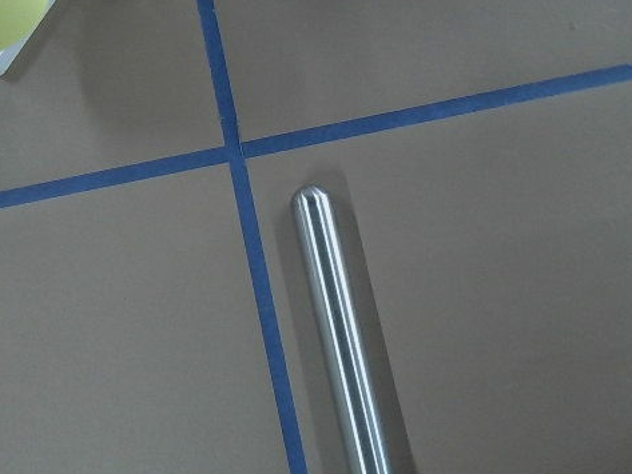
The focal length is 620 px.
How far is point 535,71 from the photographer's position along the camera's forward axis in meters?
0.36

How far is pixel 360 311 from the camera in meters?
0.36

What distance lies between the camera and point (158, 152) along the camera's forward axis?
0.36 m

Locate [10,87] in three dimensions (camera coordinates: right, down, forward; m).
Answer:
(-0.180, -0.088, 0.359)

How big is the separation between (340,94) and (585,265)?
171mm

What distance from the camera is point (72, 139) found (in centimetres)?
35.9

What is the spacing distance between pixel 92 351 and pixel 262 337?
0.10 meters

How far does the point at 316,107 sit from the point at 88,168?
13.7cm

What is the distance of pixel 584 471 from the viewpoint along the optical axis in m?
0.36

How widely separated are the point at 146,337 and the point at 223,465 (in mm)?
86

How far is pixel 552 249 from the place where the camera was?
1.182 ft

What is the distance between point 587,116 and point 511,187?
0.196ft

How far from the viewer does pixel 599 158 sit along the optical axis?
0.36 metres

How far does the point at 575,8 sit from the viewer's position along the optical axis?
36.1cm

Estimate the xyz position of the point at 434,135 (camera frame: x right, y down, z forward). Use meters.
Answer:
(0.069, -0.059, 0.360)

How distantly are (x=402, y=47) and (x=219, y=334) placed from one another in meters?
0.20

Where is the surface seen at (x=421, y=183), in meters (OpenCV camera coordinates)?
(0.061, -0.031, 0.360)

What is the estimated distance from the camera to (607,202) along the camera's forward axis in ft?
1.18
